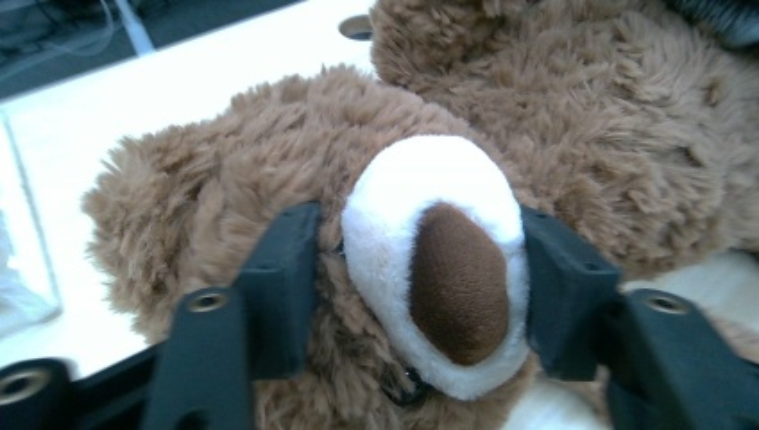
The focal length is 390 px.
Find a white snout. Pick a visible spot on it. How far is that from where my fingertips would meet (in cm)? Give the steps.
Where the fingertips would meet: at (412, 241), depth ≈ 11.4 cm
White snout: at (437, 260), depth ≈ 8.4 cm
Ahead = object depth - fingertip depth = 8.4 - 11.4 = -3.0 cm
Right of the fingertips ≈ 0.3 cm
Down from the fingertips ≈ 0.2 cm
Distance = √(ahead² + right² + down²) = √((-3.0)² + 0.3² + 0.2²) = 3.0 cm
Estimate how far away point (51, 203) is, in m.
0.236
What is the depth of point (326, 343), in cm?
9.1
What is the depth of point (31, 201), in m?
0.237
